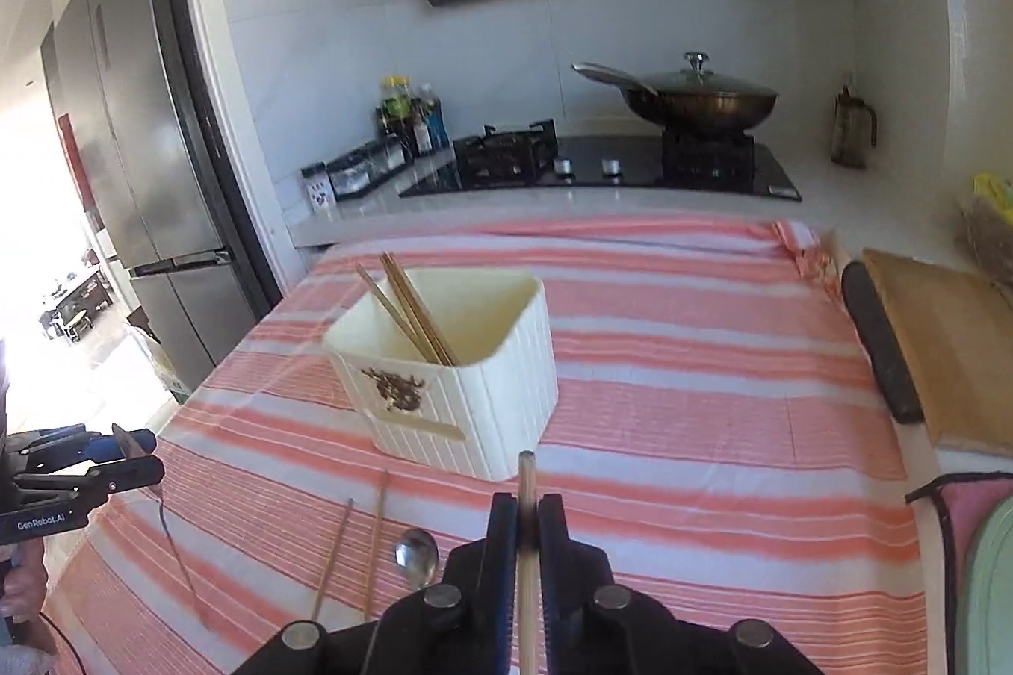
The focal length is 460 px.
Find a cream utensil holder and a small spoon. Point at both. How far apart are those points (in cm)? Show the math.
Cream utensil holder: at (450, 375), depth ~ 29.9 cm
Small spoon: at (417, 558), depth ~ 31.0 cm
Offset in the image plane ~ 13.5 cm
Depth offset = 31.0 - 29.9 = 1.1 cm
Total distance = sqrt(offset in the image plane**2 + depth offset**2) = sqrt(13.5**2 + 1.1**2) = 13.5 cm
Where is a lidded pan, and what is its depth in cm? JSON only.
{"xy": [697, 99], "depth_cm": 62.9}
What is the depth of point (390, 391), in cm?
33.6
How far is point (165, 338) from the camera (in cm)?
136.8
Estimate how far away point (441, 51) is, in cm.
102.5
